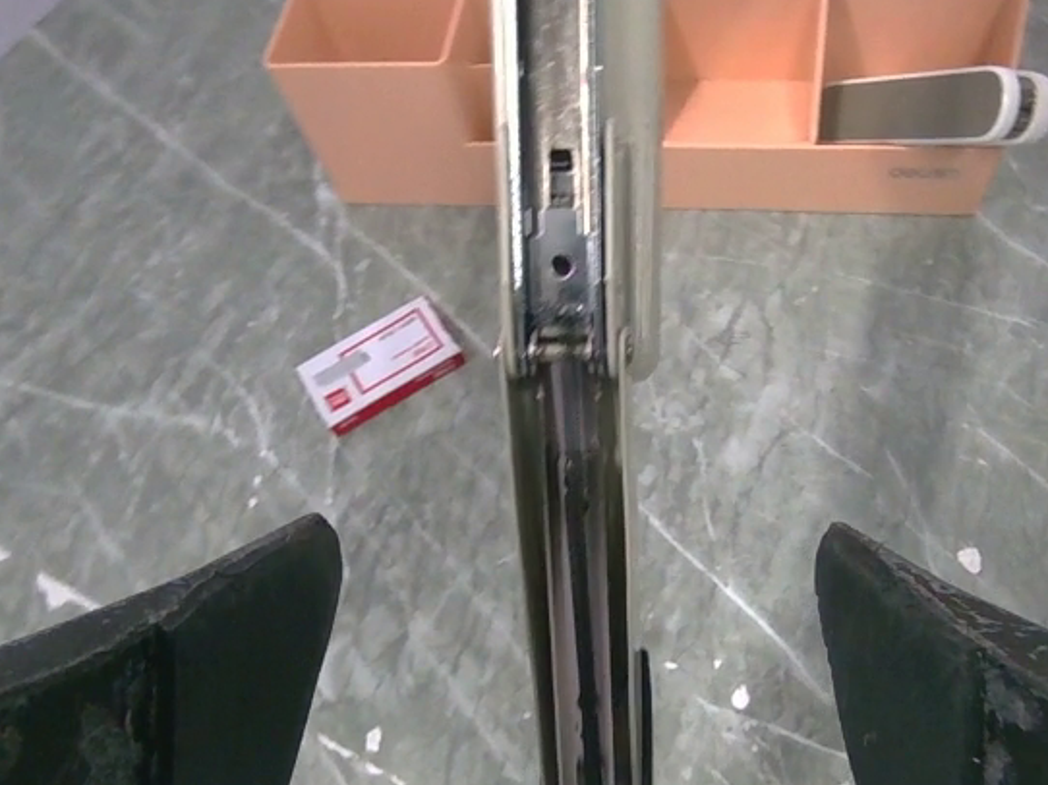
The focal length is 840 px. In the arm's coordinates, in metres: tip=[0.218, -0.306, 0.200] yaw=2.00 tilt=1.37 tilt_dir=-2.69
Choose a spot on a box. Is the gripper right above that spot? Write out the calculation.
Box: at (397, 356)
Where the gripper would land: (576, 542)
Offset right in the picture: about -0.111 m
Offset up in the picture: about 0.157 m
Picture right, in the arm's axes = (cos(yaw), sin(yaw)) = (cos(2.00), sin(2.00)) = (-0.416, 0.909)
Picture up, in the arm's axes = (-sin(yaw), cos(yaw)) = (-0.909, -0.416)
Move = offset right * picture right + offset up * picture up = -0.111 * (-0.416, 0.909) + 0.157 * (-0.909, -0.416) = (-0.097, -0.166) m
Goal = tip + move = (0.218, -0.306) + (-0.097, -0.166) = (0.121, -0.472) m
Distance to move = sqrt((-0.097)^2 + (-0.166)^2) = 0.192 m
Lined up (within 0.02 m)? 0.192 >= 0.02, so no
